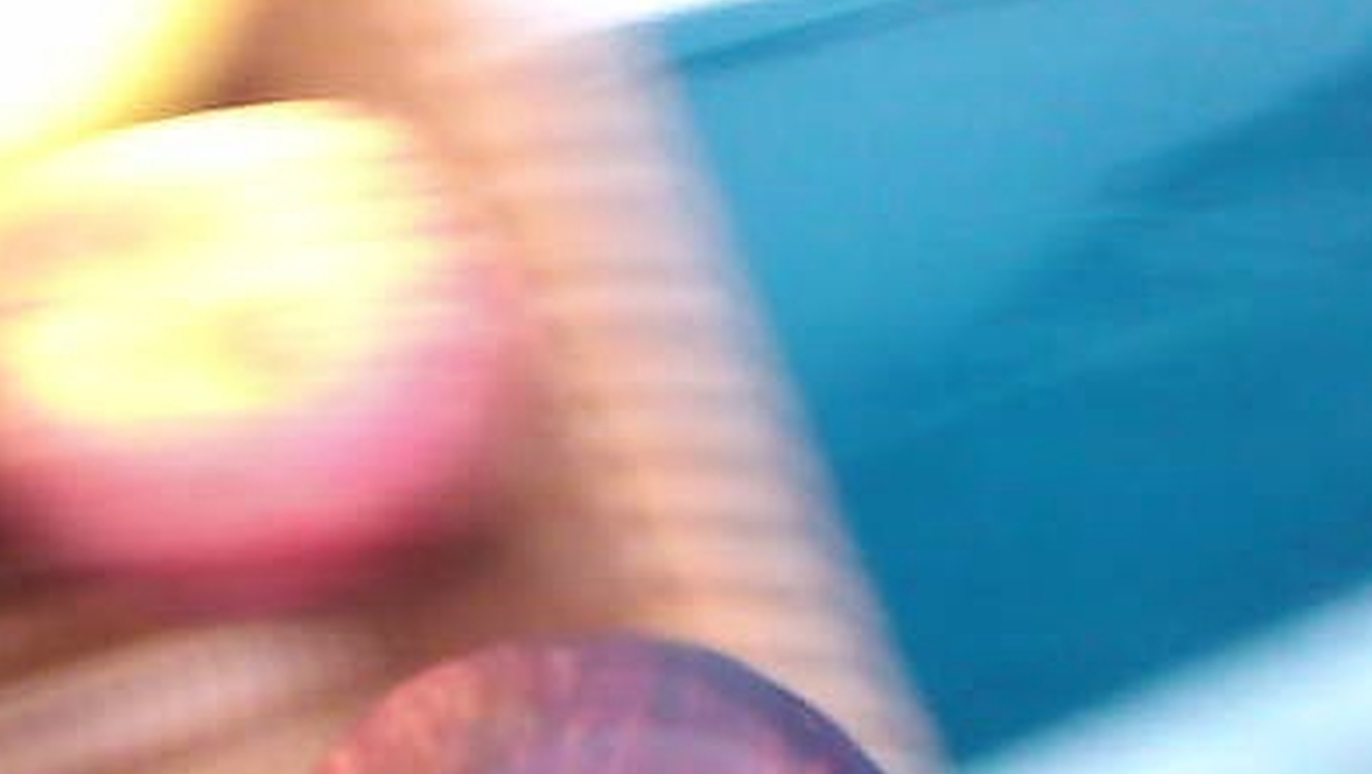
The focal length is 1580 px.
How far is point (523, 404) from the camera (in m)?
0.215
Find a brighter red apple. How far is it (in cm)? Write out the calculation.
Position in the image: (236, 379)
Endpoints: (179, 122), (275, 599)
Size in the image = sqrt((275 - 179)^2 + (599 - 122)^2) = 487 px
Physical size ≈ 6.1 cm
Depth = focal length * physical size / size in the image = 1580 * 6.1 / 487 = 19.8 cm
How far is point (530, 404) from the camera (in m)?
0.215
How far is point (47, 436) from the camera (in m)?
0.197
